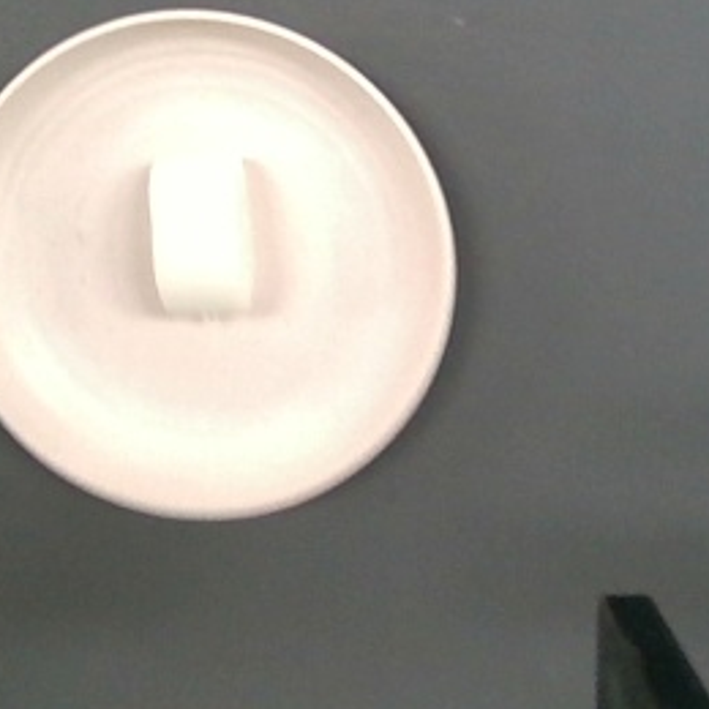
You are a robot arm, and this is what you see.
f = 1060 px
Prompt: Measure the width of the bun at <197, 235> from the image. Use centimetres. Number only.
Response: 3.8

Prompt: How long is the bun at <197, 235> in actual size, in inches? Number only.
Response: 2.4

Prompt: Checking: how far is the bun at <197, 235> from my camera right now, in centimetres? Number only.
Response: 38.6

